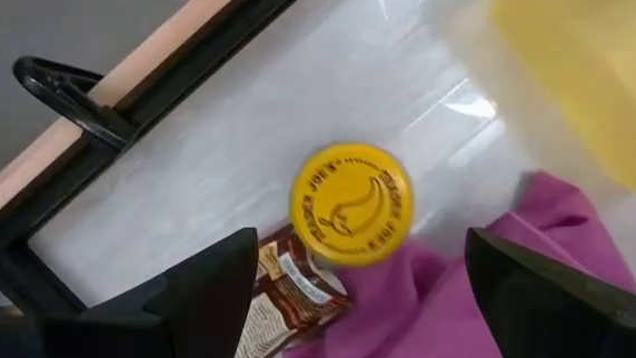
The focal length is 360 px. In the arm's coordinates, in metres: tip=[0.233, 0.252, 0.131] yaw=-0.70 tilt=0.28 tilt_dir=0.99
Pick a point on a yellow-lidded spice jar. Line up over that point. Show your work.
Yellow-lidded spice jar: pixel (353, 202)
Spot straight below the gripper: (355, 199)
Error right in the image ~ -0.002 m
Error up in the image ~ -0.003 m
Image right, in the arm's axes = (cos(yaw), sin(yaw)) = (cos(-0.70), sin(-0.70)) = (0.765, -0.644)
Image up, in the arm's axes = (-sin(yaw), cos(yaw)) = (0.644, 0.765)
Move = error right * image right + error up * image up = -0.002 * (0.765, -0.644) + (-0.003) * (0.644, 0.765) = (-0.003, -0.001) m
Target = tip + move = (0.233, 0.252) + (-0.003, -0.001) = (0.230, 0.251) m
Distance to move = sqrt((-0.003)**2 + (-0.001)**2) = 0.003 m
Lined up already (within 0.02 m)? 0.003 < 0.02, so yes
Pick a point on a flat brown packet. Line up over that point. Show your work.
Flat brown packet: pixel (291, 302)
Spot straight below the gripper: (355, 199)
Error right in the image ~ -0.041 m
Error up in the image ~ -0.069 m
Image right, in the arm's axes = (cos(yaw), sin(yaw)) = (cos(-0.70), sin(-0.70)) = (0.765, -0.644)
Image up, in the arm's axes = (-sin(yaw), cos(yaw)) = (0.644, 0.765)
Move = error right * image right + error up * image up = -0.041 * (0.765, -0.644) + (-0.069) * (0.644, 0.765) = (-0.076, -0.026) m
Target = tip + move = (0.233, 0.252) + (-0.076, -0.026) = (0.157, 0.226) m
Distance to move = sqrt((-0.076)**2 + (-0.026)**2) = 0.080 m
Lined up already (within 0.02 m)? 0.080 >= 0.02, so no
